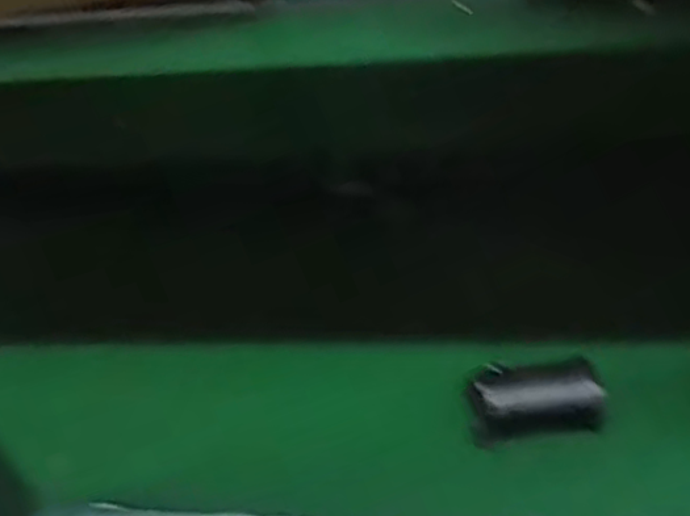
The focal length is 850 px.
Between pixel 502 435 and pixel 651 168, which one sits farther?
pixel 651 168

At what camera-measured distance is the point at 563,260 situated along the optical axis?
78.7 cm

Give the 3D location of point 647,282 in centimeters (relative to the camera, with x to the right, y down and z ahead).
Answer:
(27.3, 2.2, 75.2)

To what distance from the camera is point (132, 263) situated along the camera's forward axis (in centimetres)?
75.1

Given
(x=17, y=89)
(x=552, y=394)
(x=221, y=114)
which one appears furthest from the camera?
(x=221, y=114)

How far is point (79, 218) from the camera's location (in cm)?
73.4

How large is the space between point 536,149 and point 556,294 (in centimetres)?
14.2

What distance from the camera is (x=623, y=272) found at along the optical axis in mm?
763

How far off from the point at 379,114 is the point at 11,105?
334mm

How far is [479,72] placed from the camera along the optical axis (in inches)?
32.79

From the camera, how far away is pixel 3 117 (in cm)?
70.9

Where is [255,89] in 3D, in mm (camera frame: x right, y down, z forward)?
(-84, -160, 813)

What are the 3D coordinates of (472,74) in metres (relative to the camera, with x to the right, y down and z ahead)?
(0.127, -0.182, 0.835)

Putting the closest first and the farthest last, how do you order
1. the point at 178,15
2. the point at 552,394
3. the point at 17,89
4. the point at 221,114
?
1. the point at 552,394
2. the point at 17,89
3. the point at 221,114
4. the point at 178,15

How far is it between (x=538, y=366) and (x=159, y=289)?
0.396 meters

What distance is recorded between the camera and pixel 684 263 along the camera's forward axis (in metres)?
0.735

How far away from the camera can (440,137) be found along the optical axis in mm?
833

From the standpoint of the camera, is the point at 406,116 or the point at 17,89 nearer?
the point at 17,89

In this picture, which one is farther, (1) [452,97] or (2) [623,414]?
(1) [452,97]

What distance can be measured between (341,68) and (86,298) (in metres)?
0.326

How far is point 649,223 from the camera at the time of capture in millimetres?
755

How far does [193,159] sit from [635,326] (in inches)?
16.92

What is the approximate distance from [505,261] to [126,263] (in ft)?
1.134
